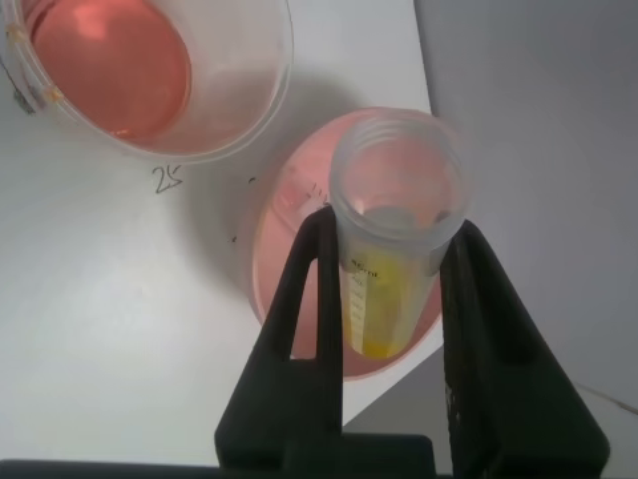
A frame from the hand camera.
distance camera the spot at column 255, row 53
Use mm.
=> 251 mm
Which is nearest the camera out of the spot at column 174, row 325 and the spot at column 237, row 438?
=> The spot at column 237, row 438
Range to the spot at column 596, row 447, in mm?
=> 62 mm
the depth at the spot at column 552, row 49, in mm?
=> 243 mm
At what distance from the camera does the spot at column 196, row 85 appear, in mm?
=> 236 mm
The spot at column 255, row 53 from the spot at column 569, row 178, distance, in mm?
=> 210 mm
